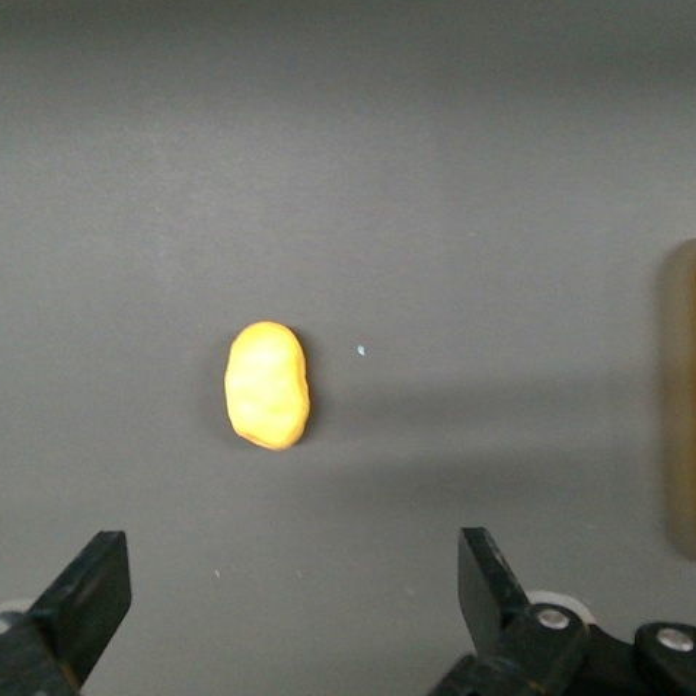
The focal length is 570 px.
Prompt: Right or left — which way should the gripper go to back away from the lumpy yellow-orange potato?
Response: right

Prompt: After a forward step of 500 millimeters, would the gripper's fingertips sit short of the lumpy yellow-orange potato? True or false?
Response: false

